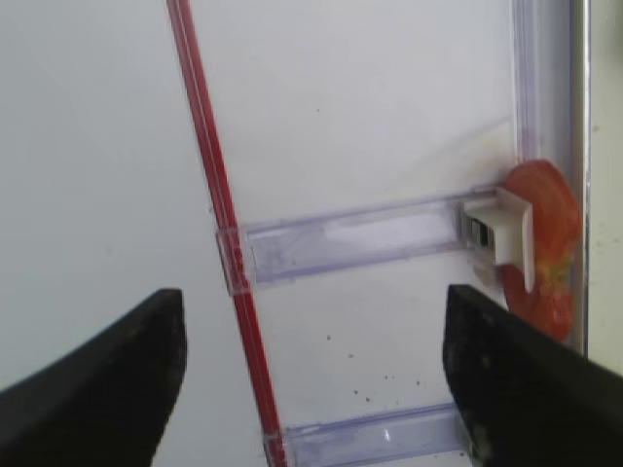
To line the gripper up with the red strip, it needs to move 6.2 cm left.
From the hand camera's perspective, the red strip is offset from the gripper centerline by 6.5 cm up.
